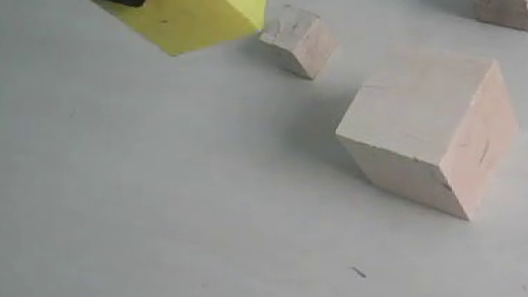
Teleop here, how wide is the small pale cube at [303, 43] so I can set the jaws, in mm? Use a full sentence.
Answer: In reality, the small pale cube at [303, 43] is 54 millimetres wide.
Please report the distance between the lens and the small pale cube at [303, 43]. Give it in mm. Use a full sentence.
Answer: The camera sees the small pale cube at [303, 43] at a depth of 555 millimetres.
